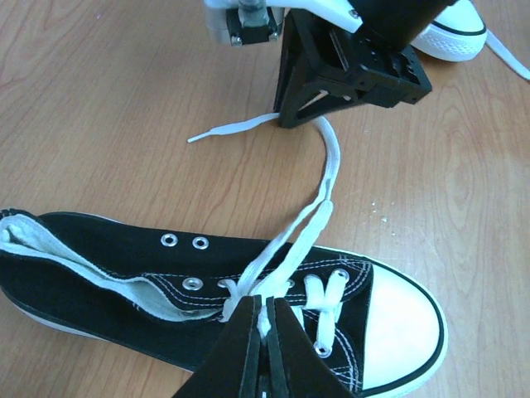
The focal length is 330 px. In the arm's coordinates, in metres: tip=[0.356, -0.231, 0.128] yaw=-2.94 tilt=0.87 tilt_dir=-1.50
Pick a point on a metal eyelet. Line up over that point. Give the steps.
Metal eyelet: pixel (190, 283)
Going straight down, the gripper lands at: (264, 317)
Offset right in the picture ≈ -0.025 m
Offset up in the picture ≈ 0.021 m
Picture right, in the arm's axes = (cos(yaw), sin(yaw)) = (cos(-2.94), sin(-2.94)) = (-0.980, -0.200)
Picture up, in the arm's axes = (-sin(yaw), cos(yaw)) = (0.200, -0.980)
Move = offset right * picture right + offset up * picture up = -0.025 * (-0.980, -0.200) + 0.021 * (0.200, -0.980) = (0.029, -0.016) m
Goal = tip + move = (0.356, -0.231) + (0.029, -0.016) = (0.385, -0.247) m
Distance to move = sqrt(0.029^2 + (-0.016)^2) = 0.033 m
Lined up already (within 0.02 m)? 0.033 >= 0.02, so no
